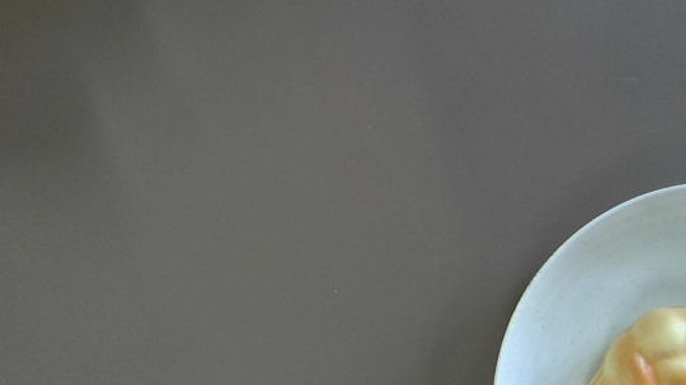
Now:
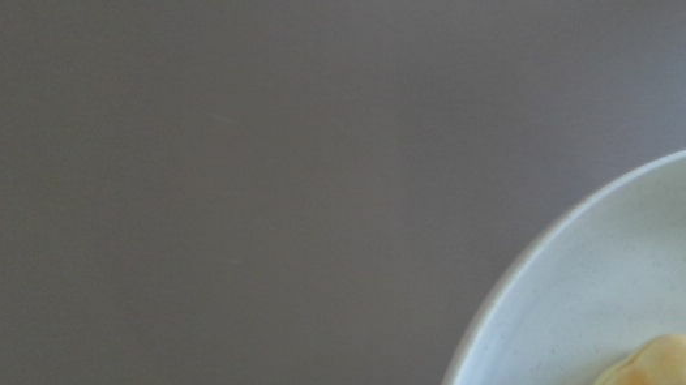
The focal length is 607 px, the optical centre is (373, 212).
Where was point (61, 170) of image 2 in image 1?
[450, 176]
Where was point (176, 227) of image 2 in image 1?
[528, 194]
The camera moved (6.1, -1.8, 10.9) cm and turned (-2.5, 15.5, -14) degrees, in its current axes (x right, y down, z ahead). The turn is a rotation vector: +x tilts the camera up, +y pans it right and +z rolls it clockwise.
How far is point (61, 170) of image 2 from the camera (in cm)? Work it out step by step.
Same point in image 1: (450, 176)
Lens distortion: small
Corrected for the turn = (450, 176) rotated by (2.5, -15.5, 14) degrees = (296, 149)
Disparity in x = 296 - 61 = 235 px
Pixels from centre = 296 - 373 = -77 px
Depth = (focal length · move right - pixels from centre · move ahead) / disparity = (607 · 6.1 - (-77) · 10.9) / 235 = (3702.7 - (-839.3)) / 235 = 4542 / 235 = 19.3 cm
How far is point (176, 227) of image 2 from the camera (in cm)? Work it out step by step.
Same point in image 1: (528, 194)
Lens distortion: small
Corrected for the turn = (528, 194) rotated by (2.5, -15.5, 14) degrees = (365, 186)
Disparity in x = 365 - 176 = 189 px
Pixels from centre = 365 - 373 = -8 px
Depth = (focal length · move right - pixels from centre · move ahead) / disparity = (607 · 6.1 - (-8) · 10.9) / 189 = (3702.7 - (-87.2)) / 189 = 3789.9 / 189 = 20.1 cm
